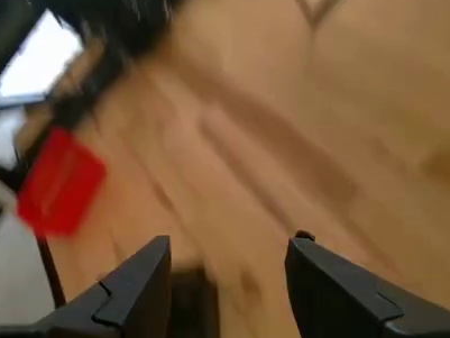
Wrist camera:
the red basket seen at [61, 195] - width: 0.12 metres
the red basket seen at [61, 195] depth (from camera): 0.56 metres
